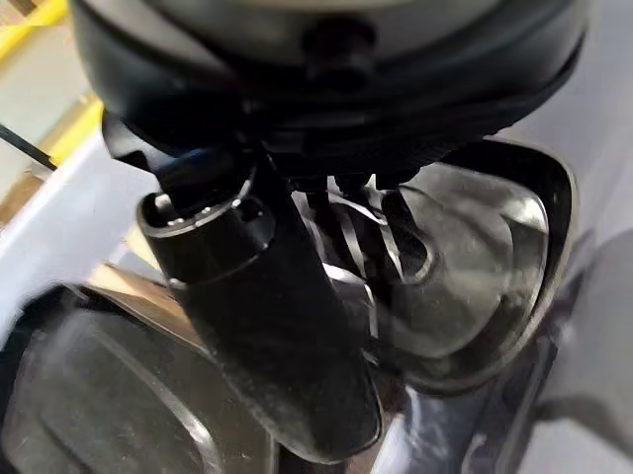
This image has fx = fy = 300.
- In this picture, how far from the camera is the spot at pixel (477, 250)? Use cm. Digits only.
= 15.8
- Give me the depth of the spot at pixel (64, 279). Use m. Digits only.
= 0.270
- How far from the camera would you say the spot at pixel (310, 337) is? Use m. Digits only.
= 0.068
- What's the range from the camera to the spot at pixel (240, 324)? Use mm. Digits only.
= 63
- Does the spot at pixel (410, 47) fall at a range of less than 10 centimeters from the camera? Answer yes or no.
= Yes
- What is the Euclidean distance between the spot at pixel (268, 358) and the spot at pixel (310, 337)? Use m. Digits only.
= 0.010
